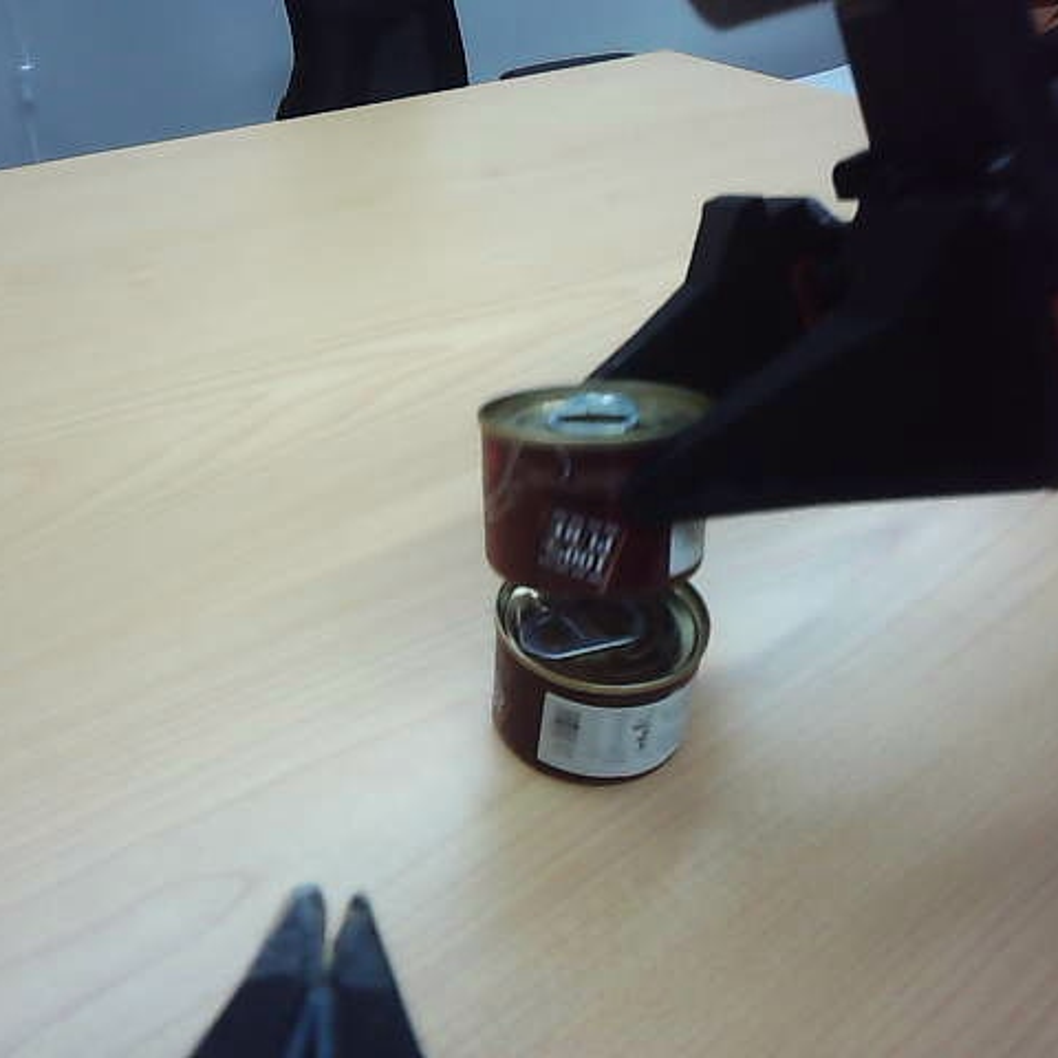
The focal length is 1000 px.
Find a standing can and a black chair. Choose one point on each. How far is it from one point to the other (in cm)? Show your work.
Standing can: pixel (600, 686), depth: about 24.0 cm
Black chair: pixel (373, 42), depth: about 160.6 cm
Difference in the image plane: about 82.9 cm
Depth difference = 160.6 - 24.0 = 136.6 cm
Total distance = sqrt(difference in the image plane^2 + depth difference^2) = sqrt(82.9^2 + 136.6^2) = 159.8 cm
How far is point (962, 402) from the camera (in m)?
0.205
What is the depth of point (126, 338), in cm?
47.7
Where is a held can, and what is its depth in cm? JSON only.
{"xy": [580, 497], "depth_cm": 21.9}
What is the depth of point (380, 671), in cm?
29.7
